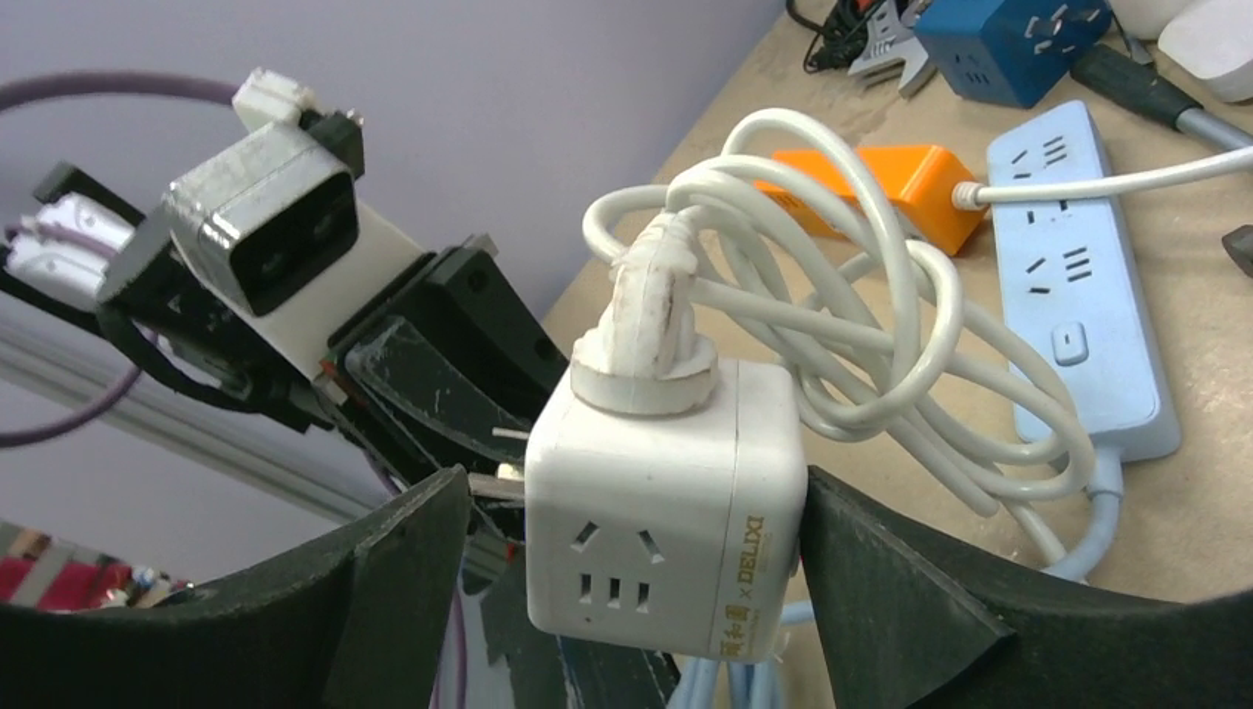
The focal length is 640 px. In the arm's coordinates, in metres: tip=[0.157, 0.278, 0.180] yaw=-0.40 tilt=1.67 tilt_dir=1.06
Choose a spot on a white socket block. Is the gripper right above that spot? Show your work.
White socket block: at (664, 494)
Going straight down, the gripper lands at: (978, 698)
Error right in the picture: about 0.017 m (measured parallel to the ground, though from here the point appears left of the landing spot)
Error up in the picture: about -0.020 m (measured parallel to the ground, though from here the point appears above the landing spot)
Picture right, in the arm's axes = (cos(yaw), sin(yaw)) = (cos(-0.40), sin(-0.40)) = (0.921, -0.389)
Picture up, in the arm's axes = (-sin(yaw), cos(yaw)) = (0.389, 0.921)
Move = error right * picture right + error up * picture up = 0.017 * (0.921, -0.389) + (-0.020) * (0.389, 0.921) = (0.008, -0.025) m
New position = tip + move = (0.157, 0.278) + (0.008, -0.025) = (0.165, 0.253) m
Length of the move = sqrt(0.008^2 + (-0.025)^2) = 0.026 m
Lined up (within 0.02 m)? 0.026 >= 0.02, so no
